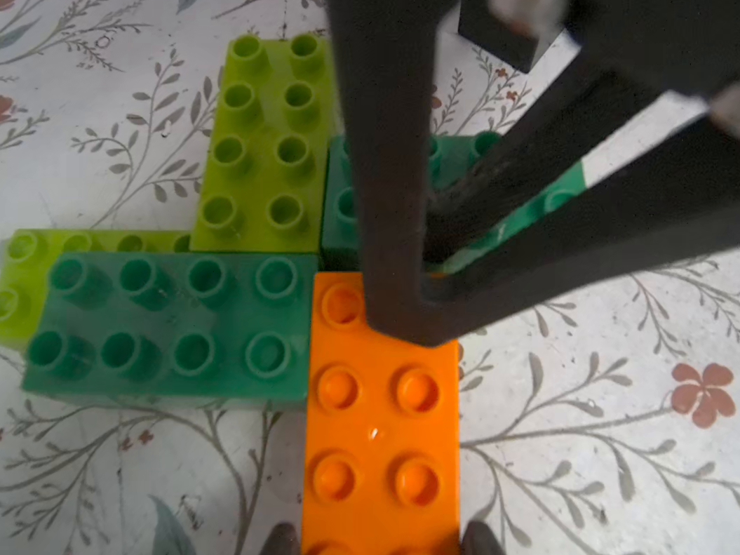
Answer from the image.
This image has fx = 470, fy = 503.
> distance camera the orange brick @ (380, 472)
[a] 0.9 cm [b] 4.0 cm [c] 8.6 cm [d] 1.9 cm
[c]
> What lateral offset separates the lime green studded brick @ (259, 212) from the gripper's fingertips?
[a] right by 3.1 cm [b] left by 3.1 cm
[b]
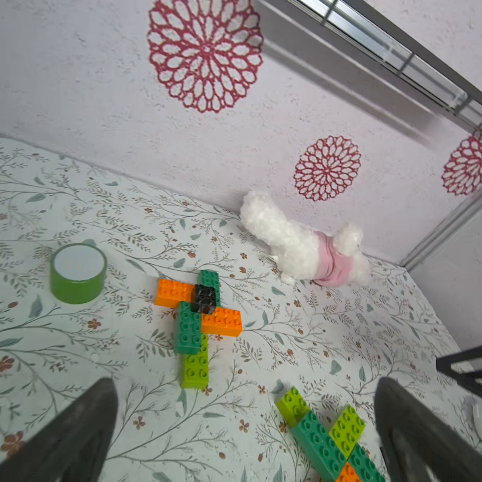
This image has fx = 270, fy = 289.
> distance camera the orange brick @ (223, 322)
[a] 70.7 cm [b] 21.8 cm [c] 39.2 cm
[c]
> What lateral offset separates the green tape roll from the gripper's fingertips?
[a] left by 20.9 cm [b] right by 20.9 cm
[a]
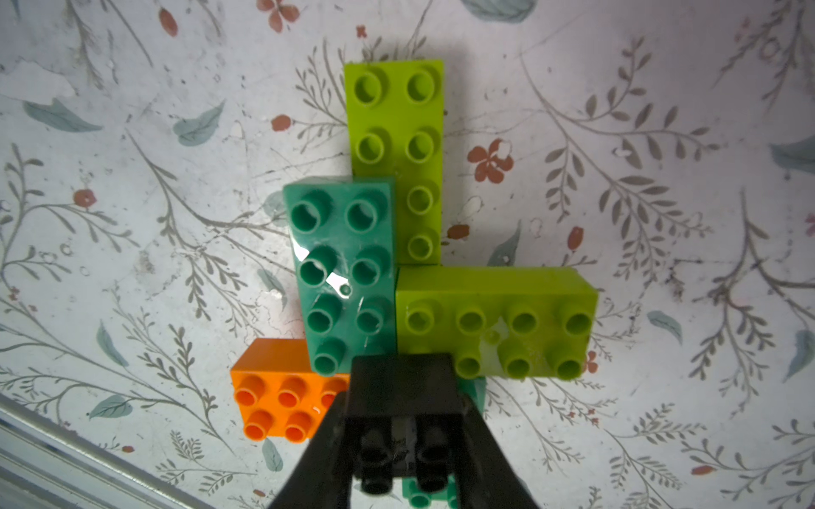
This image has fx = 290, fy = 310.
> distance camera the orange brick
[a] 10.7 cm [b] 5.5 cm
[a]
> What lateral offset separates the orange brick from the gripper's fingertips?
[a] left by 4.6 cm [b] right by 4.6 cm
[a]
